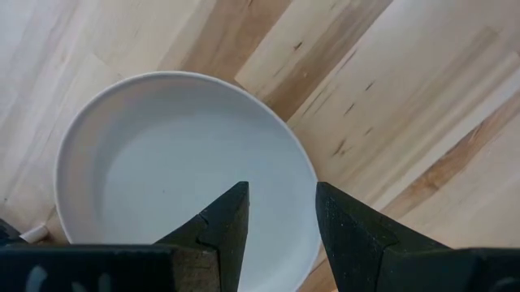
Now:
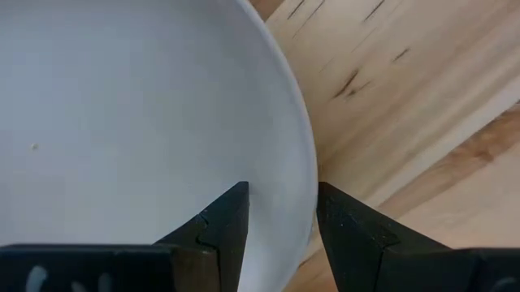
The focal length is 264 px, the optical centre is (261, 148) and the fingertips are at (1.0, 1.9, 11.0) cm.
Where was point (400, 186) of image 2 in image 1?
[380, 208]
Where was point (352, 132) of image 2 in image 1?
[344, 177]
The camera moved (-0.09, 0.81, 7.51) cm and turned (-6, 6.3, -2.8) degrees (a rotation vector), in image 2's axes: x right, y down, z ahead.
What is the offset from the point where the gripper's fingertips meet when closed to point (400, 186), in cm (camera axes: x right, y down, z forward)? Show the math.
Match in image 1: (380, 208)
Lens distortion: small
Without the rotation = (380, 208) rotated by (6, -6.3, 2.8) degrees = (343, 182)
Shift in x = 343 - 400 = -57 px
Pixels from centre = 343 - 261 = 82 px
Depth = (focal length · move right - pixels from centre · move ahead) / shift = (264 · (-0.09) - 82 · 7.51) / (-57) = (-23.76 - 615.82) / (-57) = -639.58 / (-57) = 11.2 cm
Right of the camera = (x - centre x) · depth / focal length = (400 - 261) · 11.2 / 264 = 5.9 cm
Down from the camera = (y - centre y) · depth / focal length = (186 - 148) · 11.2 / 264 = 1.6 cm
Offset = (right, down, depth) - fingertips = (5.9, 1.6, 11.2) - (1.0, 1.9, 11.0) = (4.9, -0.3, 0.2) cm
Would closing now pinch that exact spot? maybe
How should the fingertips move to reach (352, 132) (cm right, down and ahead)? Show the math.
Match in image 1: (344, 177)
Lens distortion: small
Without the rotation = (344, 177) rotated by (6, -6.3, 2.8) degrees = (312, 152)
Shift in x = 312 - 352 = -40 px
Pixels from centre = 312 - 261 = 51 px
Depth = (focal length · move right - pixels from centre · move ahead) / shift = (264 · (-0.09) - 51 · 7.51) / (-40) = (-23.76 - 383.01) / (-40) = -406.77 / (-40) = 10.2 cm
Right of the camera = (x - centre x) · depth / focal length = (352 - 261) · 10.2 / 264 = 3.5 cm
Down from the camera = (y - centre y) · depth / focal length = (132 - 148) · 10.2 / 264 = -0.6 cm
Offset = (right, down, depth) - fingertips = (3.5, -0.6, 10.2) - (1.0, 1.9, 11.0) = (2.5, -2.5, -0.8) cm
Would closing now pinch that exact spot? no
